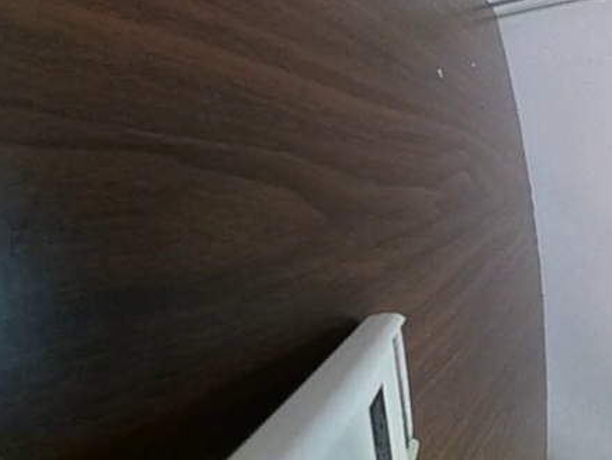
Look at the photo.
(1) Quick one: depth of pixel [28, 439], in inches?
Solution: 2.7 in
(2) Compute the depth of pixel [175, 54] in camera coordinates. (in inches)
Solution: 4.3 in
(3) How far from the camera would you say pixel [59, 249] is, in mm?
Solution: 81 mm
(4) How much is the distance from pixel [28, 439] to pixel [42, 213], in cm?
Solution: 4.1 cm
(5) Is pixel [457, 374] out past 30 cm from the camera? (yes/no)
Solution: no
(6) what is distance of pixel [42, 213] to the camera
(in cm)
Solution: 7.8 cm
